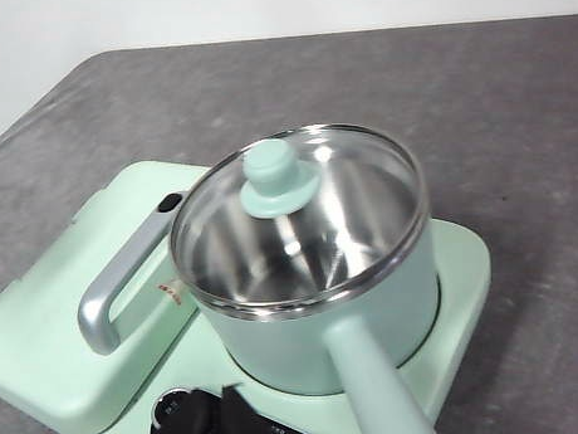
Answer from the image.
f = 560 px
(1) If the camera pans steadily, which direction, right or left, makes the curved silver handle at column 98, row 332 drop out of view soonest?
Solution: right
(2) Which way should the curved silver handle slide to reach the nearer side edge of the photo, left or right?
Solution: left
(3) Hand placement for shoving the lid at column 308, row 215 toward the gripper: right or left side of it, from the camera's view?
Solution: right
